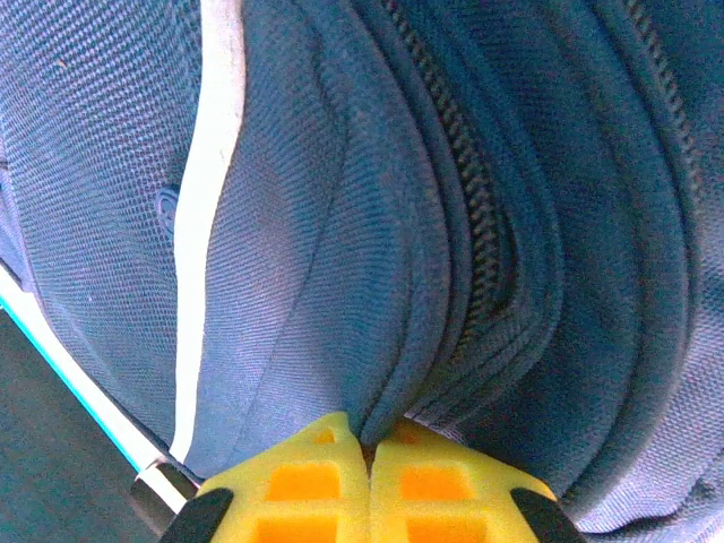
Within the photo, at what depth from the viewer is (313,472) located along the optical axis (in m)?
0.070

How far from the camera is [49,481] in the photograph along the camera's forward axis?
1.974 ft

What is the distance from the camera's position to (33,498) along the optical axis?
58.6 centimetres

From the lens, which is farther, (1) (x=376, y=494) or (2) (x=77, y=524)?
(2) (x=77, y=524)

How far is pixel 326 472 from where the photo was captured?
0.229 feet

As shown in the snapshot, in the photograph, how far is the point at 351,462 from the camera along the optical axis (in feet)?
0.229

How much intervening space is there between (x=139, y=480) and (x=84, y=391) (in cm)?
17.8

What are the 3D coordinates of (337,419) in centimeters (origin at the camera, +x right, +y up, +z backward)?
(-0.5, -2.8, -8.7)

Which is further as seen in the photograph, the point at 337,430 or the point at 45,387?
the point at 45,387

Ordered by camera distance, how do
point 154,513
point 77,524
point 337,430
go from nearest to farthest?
1. point 337,430
2. point 154,513
3. point 77,524

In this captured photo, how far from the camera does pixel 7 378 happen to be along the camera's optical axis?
612mm

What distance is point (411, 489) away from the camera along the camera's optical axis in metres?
0.066

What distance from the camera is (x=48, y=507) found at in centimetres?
59.2

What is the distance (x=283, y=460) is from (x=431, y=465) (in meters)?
0.024

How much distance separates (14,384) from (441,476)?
29.53 inches

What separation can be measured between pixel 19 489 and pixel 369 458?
2.382 ft

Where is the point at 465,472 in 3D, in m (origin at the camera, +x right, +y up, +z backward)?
(0.016, -0.030, -0.068)
